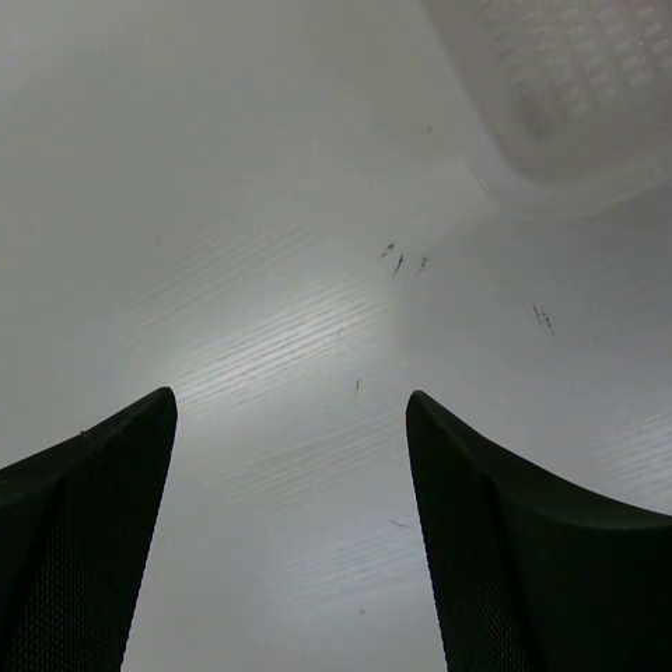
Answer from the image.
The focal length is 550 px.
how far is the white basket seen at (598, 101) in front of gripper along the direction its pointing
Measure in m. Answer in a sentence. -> Along the tool axis, the white basket seen at (598, 101) sits beyond the tool tip by 0.205 m.
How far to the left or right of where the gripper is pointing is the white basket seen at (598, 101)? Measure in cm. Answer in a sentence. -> Measured sideways from the fingers, the position of the white basket seen at (598, 101) is 16.0 cm to the right.
